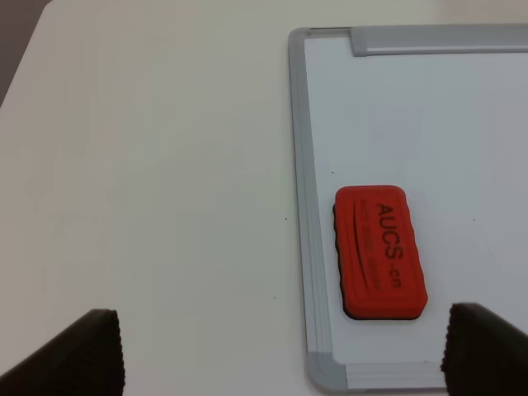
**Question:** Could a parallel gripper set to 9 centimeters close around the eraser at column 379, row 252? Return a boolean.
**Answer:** true

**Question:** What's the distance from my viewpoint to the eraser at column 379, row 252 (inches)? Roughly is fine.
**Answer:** About 14 inches.

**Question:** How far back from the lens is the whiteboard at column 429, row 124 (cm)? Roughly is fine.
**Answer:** About 48 centimeters from the camera.

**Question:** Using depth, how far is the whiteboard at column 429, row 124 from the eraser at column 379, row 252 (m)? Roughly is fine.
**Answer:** approx 0.18 meters

